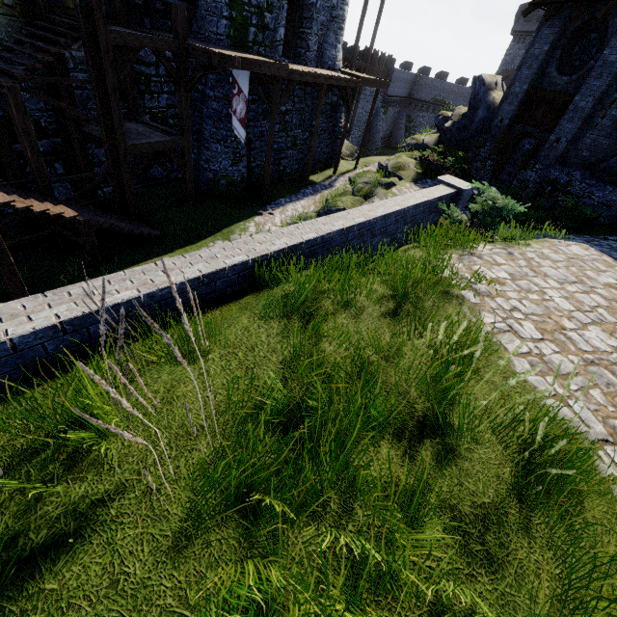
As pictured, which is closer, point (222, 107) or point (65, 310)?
point (65, 310)

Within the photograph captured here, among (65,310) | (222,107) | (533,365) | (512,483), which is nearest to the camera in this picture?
(512,483)

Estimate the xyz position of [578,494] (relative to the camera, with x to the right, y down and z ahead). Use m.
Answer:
(2.21, 1.52, 2.52)

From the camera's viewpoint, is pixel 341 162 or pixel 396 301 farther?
pixel 341 162

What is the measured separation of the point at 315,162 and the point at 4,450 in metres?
23.5

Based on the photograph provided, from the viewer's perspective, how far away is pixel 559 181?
13.2 metres

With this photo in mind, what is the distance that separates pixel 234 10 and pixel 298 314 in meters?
16.4

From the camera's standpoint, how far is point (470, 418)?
266cm

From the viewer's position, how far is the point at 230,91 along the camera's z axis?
14.1 m

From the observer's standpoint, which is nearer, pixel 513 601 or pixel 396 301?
pixel 513 601

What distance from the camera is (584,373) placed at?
3764 millimetres

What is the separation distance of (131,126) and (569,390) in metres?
16.2

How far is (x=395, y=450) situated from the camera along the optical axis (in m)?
2.55

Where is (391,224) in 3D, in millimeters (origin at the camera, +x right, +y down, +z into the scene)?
(1968, -1991, 7281)

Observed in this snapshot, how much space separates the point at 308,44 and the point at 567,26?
492 inches

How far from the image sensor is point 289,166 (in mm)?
19922

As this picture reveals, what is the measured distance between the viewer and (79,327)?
121 inches

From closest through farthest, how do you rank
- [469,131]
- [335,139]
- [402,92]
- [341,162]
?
[469,131], [335,139], [341,162], [402,92]

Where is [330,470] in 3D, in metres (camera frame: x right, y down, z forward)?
(0.16, 1.24, 2.35)

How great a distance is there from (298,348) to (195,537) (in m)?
1.77

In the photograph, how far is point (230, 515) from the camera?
1.99m

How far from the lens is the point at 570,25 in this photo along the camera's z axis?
13.4 metres

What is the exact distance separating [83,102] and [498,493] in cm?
1716
